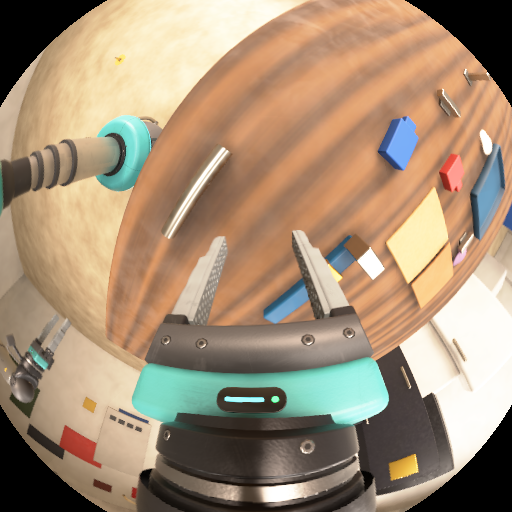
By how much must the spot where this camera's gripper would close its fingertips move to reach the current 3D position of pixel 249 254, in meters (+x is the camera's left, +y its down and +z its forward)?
(0.010, 0.012, 0.040)

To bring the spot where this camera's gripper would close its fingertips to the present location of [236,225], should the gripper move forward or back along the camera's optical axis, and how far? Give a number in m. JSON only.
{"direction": "forward", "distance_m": 0.021}

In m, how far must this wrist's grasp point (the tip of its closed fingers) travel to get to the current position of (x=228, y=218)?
0.045

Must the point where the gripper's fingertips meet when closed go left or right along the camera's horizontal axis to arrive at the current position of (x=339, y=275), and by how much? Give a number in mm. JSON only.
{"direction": "right", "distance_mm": 96}

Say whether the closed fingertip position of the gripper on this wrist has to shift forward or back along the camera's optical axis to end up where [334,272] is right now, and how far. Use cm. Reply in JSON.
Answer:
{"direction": "forward", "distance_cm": 2.5}

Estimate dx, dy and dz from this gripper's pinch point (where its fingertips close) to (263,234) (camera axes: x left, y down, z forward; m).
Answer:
(-0.005, -0.009, 0.026)

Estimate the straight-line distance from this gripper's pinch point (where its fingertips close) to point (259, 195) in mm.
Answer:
47

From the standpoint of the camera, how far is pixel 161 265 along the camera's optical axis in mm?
217

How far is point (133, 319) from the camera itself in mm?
288

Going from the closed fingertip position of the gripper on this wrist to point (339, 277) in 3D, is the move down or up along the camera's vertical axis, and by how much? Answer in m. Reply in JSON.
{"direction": "down", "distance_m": 0.040}

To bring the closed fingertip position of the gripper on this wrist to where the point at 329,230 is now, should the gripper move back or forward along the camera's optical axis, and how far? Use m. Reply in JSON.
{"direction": "forward", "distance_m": 0.022}

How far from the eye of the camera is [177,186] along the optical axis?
0.166m

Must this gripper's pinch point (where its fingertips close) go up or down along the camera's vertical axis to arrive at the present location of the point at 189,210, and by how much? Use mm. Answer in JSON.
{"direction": "up", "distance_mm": 32}

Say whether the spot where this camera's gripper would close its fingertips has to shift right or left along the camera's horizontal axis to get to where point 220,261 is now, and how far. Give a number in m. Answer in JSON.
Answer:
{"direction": "left", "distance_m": 0.032}

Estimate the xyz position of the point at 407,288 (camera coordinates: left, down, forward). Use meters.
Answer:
(-0.277, 0.059, 0.240)

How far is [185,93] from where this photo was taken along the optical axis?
0.655m

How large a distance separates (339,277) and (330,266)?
2.3 cm

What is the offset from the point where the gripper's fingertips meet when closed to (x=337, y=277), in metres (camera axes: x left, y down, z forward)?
(-0.094, 0.040, 0.029)
